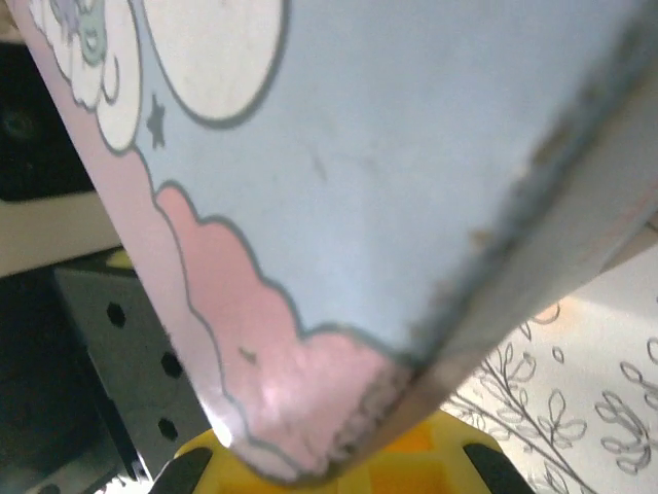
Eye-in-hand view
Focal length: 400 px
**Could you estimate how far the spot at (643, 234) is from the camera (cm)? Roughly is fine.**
The spot at (643, 234) lies at roughly 7 centimetres from the camera.

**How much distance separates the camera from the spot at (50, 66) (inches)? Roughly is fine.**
The z-distance from the camera to the spot at (50, 66) is 3 inches.

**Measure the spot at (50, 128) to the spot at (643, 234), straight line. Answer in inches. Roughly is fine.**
Taking depth into account, the spot at (50, 128) and the spot at (643, 234) are 6 inches apart.

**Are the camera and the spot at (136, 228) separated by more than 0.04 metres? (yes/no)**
yes

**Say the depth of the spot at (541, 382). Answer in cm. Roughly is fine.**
The spot at (541, 382) appears at a camera distance of 9 centimetres.

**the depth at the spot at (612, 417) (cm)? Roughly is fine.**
The range from the camera to the spot at (612, 417) is 8 centimetres.

